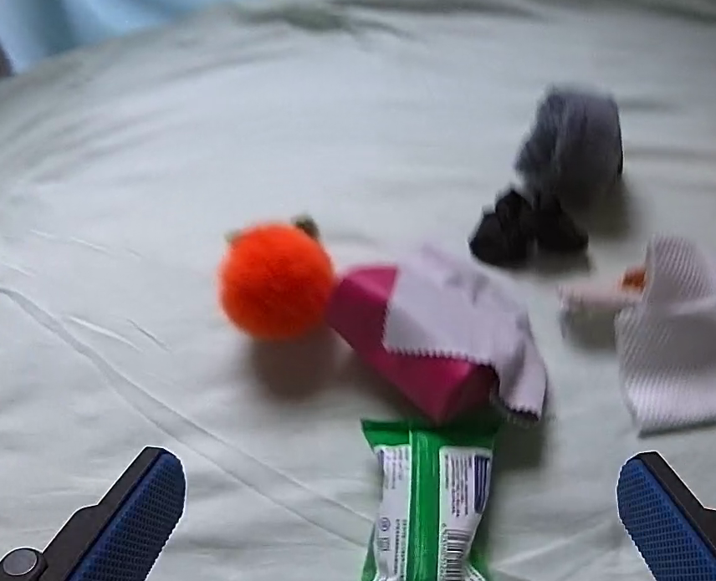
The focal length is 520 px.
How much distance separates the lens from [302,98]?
50.9cm

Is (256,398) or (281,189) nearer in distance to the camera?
(256,398)

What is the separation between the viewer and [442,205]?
1.291 ft

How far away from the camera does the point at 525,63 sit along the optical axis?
501 mm

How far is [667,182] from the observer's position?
0.378 meters

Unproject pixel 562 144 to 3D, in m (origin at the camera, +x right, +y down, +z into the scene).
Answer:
(0.144, -0.106, 0.336)

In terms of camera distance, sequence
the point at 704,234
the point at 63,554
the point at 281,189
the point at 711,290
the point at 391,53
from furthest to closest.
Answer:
the point at 391,53 > the point at 281,189 > the point at 704,234 > the point at 711,290 > the point at 63,554

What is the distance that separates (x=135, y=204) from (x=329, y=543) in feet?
1.149

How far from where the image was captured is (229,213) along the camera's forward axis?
16.56 inches

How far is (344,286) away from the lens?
0.290 metres

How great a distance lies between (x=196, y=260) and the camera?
395mm

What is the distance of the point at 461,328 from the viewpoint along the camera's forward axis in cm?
27.3

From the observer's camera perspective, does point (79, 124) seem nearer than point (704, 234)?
No

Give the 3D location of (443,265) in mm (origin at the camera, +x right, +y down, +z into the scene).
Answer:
(59, -18, 352)

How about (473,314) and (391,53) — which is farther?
(391,53)

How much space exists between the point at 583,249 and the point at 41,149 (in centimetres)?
63.0

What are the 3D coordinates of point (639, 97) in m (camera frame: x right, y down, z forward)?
(0.285, -0.203, 0.446)

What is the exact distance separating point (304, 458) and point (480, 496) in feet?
0.349

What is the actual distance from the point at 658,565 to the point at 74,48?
1248mm

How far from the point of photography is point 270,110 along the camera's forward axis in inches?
19.80

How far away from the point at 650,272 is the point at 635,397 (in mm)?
78

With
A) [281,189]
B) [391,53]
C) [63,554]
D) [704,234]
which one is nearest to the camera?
[63,554]

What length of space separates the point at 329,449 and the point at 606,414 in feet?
0.547
